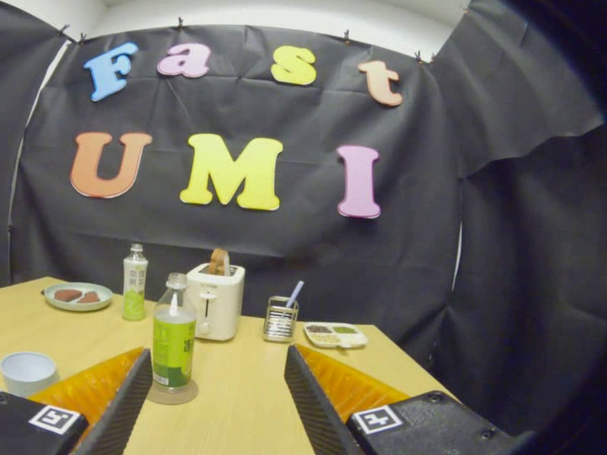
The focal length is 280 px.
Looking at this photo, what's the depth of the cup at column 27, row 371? 147 mm.
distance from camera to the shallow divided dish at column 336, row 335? 630 mm.
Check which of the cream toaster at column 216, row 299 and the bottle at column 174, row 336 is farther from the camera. The cream toaster.
